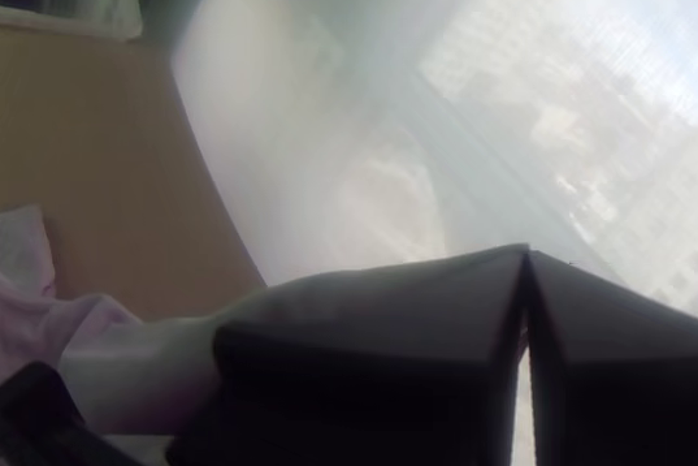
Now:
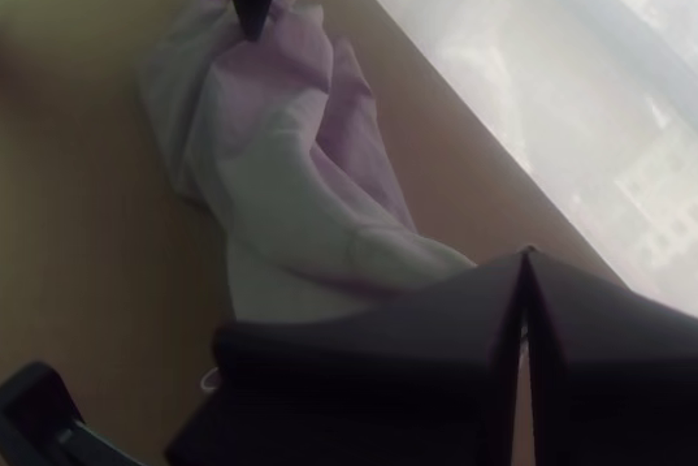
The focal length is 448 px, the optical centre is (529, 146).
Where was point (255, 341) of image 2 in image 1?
on the gripper
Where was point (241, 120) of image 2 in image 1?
out of view
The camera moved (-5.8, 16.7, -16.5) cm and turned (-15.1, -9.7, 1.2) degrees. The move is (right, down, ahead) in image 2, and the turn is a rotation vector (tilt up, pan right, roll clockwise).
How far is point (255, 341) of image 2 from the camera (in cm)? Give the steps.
Match in image 1: it moves with the camera, so can't triangulate
Depth ≈ 3.5 cm
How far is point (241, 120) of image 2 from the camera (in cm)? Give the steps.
Match in image 1: out of view, so can't triangulate
Depth ≈ 27.1 cm
